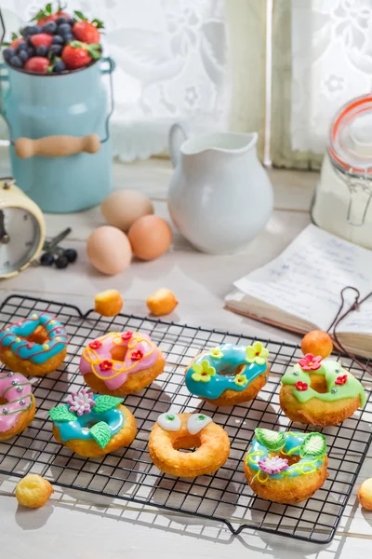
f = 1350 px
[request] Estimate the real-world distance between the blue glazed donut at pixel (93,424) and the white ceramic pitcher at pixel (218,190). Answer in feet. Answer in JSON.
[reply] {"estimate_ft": 1.1}
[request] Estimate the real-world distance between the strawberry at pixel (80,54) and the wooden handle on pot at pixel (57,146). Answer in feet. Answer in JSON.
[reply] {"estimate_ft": 0.3}
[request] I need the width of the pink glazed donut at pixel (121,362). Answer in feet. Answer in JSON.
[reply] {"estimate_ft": 0.3}
